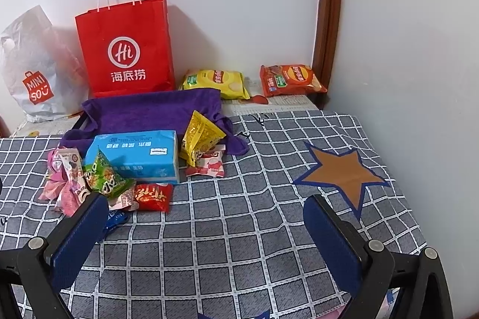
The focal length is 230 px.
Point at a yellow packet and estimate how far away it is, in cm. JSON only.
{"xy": [202, 135], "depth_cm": 38.3}
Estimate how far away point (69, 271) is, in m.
0.062
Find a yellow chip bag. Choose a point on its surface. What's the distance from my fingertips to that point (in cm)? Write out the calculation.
Where the fingertips would meet: pixel (208, 192), depth ≈ 12.9 cm
Yellow chip bag: pixel (229, 83), depth ≈ 62.2 cm
Forward = object depth - fingertip depth = 62.2 - 12.9 = 49.3 cm
Right of the fingertips ≈ 6.3 cm
Down from the fingertips ≈ -16.3 cm
Distance = √(forward² + right² + down²) = √(49.3² + 6.3² + (-16.3)²) = 52.3 cm
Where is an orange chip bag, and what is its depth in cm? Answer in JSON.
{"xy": [294, 79], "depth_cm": 63.4}
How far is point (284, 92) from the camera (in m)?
0.632
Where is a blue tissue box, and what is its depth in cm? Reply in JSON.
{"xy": [146, 155], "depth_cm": 34.4}
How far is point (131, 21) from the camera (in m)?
0.479
